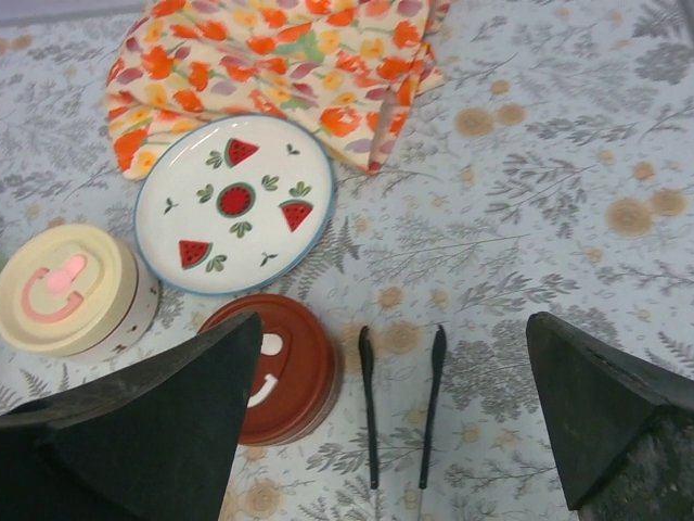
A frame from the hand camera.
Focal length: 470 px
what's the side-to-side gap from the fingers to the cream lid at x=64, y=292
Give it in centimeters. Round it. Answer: 28 cm left
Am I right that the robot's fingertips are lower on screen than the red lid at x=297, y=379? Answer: no
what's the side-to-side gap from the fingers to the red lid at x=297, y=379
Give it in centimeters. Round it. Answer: 7 cm left
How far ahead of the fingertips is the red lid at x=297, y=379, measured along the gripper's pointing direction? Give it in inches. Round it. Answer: 3 in
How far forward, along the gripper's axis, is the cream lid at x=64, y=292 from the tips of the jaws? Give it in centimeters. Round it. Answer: 15 cm
